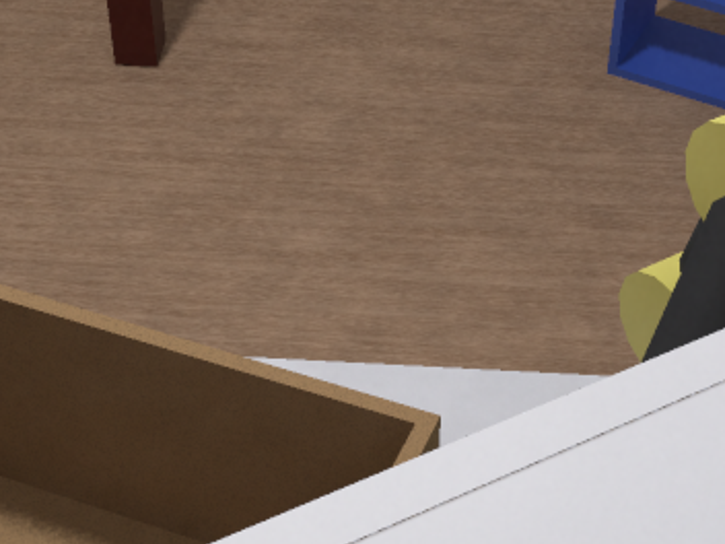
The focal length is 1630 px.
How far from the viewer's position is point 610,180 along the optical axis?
2.629 m

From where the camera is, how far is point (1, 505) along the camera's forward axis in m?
1.053

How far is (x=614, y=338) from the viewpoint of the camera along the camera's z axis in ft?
7.740

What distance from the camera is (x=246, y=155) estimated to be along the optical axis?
2.678 metres

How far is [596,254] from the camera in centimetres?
249.6

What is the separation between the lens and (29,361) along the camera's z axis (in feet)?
3.209

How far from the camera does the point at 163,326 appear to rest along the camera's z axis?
2.386 metres

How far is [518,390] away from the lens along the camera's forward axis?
1.126 metres

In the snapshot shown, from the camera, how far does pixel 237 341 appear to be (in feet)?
7.753
